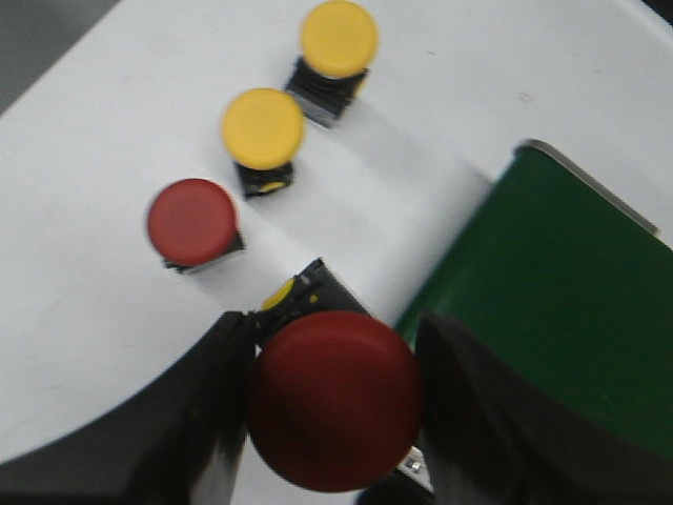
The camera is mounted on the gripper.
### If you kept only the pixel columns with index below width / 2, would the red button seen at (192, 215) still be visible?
yes

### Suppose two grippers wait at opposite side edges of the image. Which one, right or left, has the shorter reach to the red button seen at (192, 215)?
left

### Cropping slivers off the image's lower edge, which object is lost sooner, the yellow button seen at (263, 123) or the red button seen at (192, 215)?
the red button

